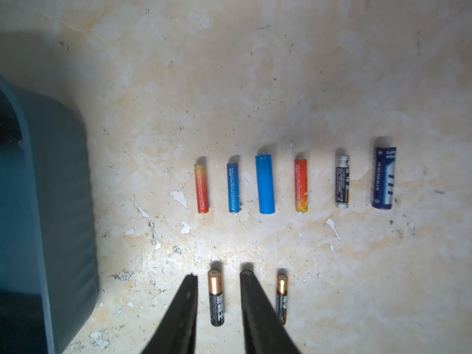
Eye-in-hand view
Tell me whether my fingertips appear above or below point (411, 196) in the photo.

below

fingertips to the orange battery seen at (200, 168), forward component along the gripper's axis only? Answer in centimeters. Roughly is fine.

about 10 cm

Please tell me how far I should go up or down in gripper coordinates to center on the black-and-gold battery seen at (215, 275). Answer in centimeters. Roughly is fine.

down by 8 cm

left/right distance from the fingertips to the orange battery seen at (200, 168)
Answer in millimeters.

left by 10 mm

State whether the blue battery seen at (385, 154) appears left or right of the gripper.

right

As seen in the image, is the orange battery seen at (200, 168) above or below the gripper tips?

above

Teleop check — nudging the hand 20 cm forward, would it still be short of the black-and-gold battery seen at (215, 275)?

no

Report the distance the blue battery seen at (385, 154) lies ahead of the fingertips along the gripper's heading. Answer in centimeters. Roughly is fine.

about 9 cm

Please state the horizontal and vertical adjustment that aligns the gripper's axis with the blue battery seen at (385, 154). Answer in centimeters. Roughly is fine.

right by 14 cm, up by 3 cm

